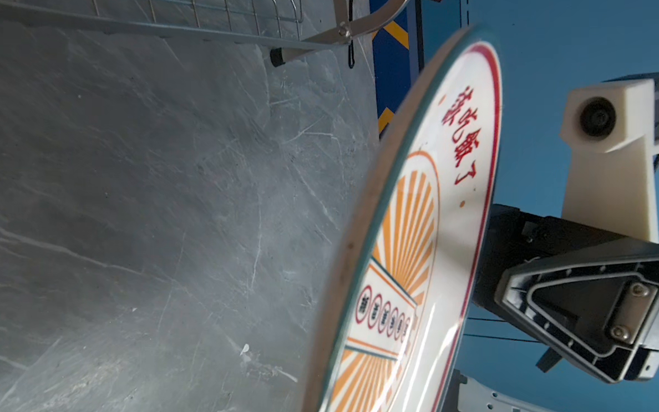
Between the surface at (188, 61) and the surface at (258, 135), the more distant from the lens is the surface at (258, 135).
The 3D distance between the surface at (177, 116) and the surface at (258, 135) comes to 103 mm.
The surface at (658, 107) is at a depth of 210 mm.
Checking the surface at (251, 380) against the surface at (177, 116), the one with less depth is the surface at (177, 116).
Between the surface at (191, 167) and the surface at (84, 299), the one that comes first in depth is the surface at (84, 299).
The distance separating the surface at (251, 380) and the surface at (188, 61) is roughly 261 mm.
